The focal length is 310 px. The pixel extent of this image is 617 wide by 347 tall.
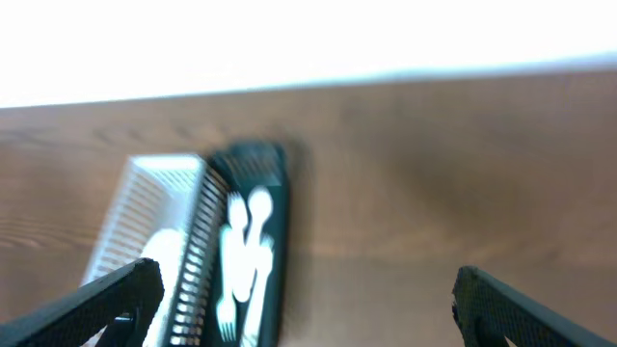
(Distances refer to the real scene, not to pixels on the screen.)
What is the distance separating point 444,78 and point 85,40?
667 millimetres

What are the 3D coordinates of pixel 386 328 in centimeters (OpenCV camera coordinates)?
(10.3, 20.0, 39.8)

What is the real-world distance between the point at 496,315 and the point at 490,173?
460 mm

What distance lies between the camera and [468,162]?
0.486 meters

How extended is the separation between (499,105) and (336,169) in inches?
11.67

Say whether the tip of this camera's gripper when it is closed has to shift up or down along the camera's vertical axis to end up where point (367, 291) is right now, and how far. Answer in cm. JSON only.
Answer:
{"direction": "down", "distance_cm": 12.7}

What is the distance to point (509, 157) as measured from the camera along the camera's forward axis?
1.567 feet

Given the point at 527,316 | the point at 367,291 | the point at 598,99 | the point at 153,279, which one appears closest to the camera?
the point at 527,316

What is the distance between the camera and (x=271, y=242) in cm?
47.1

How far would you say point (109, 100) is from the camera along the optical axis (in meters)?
0.722

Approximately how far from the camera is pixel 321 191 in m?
0.508

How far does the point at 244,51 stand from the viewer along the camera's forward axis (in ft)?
1.872

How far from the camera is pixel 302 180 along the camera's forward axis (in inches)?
20.67

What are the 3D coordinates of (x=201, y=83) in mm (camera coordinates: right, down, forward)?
(-219, -186, 654)

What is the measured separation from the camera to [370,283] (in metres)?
0.427

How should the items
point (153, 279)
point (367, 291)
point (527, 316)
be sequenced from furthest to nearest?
point (367, 291) > point (153, 279) > point (527, 316)

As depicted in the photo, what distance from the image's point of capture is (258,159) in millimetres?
490

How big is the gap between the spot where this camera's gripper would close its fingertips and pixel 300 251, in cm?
38.2

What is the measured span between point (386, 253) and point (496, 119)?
0.293 metres

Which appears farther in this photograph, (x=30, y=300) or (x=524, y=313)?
(x=30, y=300)

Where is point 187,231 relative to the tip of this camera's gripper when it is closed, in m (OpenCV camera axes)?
(-0.161, 0.046, 0.331)

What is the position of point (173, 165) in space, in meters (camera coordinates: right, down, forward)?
(-0.206, -0.011, 0.485)

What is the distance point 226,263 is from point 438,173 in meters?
0.354

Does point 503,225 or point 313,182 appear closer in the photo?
point 503,225

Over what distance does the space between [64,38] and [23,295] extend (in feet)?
1.498

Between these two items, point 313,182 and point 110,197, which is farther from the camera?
point 110,197

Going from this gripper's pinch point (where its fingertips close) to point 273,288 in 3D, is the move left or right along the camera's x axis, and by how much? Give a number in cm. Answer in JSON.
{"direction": "left", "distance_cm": 4.5}
